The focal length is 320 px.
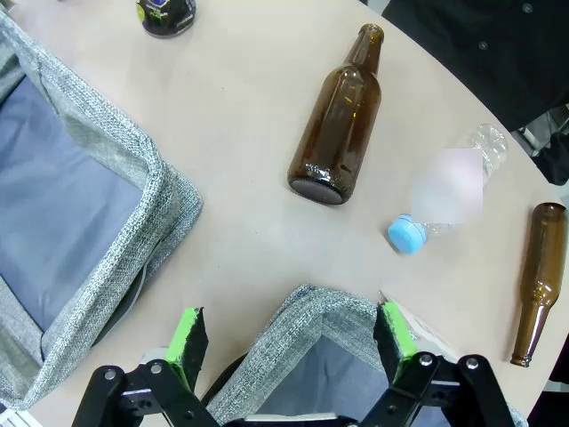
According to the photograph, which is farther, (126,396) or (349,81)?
(349,81)

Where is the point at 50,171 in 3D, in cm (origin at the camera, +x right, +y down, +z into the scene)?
(-22.0, -4.5, 24.0)

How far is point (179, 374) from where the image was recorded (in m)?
0.098

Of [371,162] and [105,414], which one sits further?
[371,162]

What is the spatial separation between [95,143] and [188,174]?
0.279ft

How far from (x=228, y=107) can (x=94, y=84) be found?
0.144 m

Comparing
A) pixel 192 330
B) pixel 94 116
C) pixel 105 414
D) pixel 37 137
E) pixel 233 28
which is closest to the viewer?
pixel 105 414

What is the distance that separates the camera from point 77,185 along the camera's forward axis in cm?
24.3

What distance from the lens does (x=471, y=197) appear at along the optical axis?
0.999 feet

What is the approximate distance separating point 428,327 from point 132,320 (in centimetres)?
27.0

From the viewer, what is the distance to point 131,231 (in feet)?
0.493

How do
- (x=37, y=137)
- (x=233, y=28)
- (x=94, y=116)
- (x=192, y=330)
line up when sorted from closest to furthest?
1. (x=192, y=330)
2. (x=94, y=116)
3. (x=37, y=137)
4. (x=233, y=28)

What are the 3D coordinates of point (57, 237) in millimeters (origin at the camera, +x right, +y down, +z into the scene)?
(-202, 15, 233)

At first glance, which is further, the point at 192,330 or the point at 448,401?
the point at 192,330

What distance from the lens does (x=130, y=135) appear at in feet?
0.505

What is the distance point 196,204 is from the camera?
0.256 meters

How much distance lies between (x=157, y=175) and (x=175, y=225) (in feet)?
0.332

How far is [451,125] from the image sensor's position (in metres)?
0.314

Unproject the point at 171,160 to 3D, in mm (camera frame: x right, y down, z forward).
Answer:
(-99, -51, 263)

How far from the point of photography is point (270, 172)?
0.275 meters

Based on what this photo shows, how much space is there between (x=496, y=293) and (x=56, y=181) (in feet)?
1.517

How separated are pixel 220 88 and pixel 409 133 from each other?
0.193 metres

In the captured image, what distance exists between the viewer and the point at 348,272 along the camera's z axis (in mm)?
272
